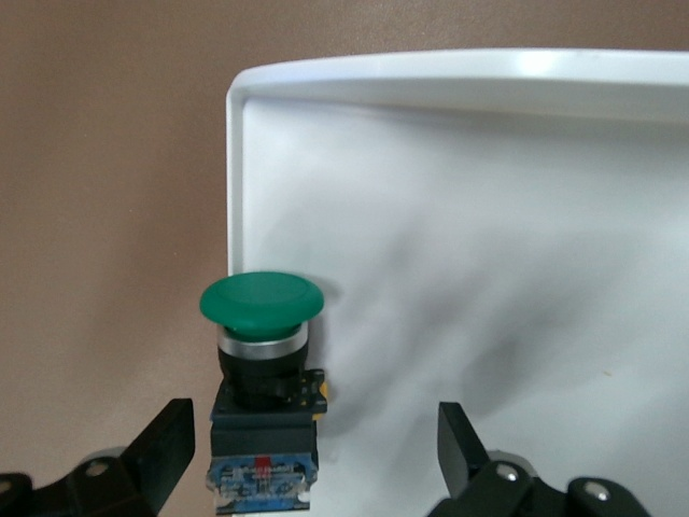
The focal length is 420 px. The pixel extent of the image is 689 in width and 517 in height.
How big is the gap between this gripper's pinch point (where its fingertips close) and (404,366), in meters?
0.04

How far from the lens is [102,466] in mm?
106

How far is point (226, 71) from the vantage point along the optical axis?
20.9cm

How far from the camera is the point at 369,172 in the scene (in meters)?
0.14

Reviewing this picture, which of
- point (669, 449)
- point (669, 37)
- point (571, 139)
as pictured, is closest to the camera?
point (571, 139)

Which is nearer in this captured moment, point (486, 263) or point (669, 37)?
point (486, 263)

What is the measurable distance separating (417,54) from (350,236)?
70mm

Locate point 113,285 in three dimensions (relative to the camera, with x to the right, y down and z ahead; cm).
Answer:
(-14.4, 1.6, 25.5)

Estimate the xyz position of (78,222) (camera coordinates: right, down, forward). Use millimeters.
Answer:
(-161, -23, 247)

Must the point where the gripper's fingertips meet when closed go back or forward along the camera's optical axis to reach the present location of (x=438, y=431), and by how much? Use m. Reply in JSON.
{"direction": "back", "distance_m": 0.021}

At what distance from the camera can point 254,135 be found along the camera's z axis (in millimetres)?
143

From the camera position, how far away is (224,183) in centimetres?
22.5

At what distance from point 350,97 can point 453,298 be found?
0.08 meters

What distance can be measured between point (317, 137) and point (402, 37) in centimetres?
8.7

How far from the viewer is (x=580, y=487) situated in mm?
97

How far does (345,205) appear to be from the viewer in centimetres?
14.8

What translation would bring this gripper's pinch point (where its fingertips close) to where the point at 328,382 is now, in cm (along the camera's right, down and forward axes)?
(0.3, -1.0, 0.6)

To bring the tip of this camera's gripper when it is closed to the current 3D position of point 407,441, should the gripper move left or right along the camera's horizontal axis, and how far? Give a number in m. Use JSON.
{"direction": "right", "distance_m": 0.036}

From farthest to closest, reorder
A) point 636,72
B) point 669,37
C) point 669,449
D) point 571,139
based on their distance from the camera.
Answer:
1. point 669,37
2. point 669,449
3. point 571,139
4. point 636,72

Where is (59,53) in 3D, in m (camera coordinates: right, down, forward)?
(-0.154, -0.111, 0.221)

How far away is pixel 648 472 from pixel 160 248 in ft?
0.83

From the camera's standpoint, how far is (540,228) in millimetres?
139

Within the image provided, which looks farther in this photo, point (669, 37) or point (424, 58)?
point (669, 37)

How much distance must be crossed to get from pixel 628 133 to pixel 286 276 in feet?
0.39

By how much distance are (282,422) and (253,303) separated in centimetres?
4.1

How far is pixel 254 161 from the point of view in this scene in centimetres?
14.6
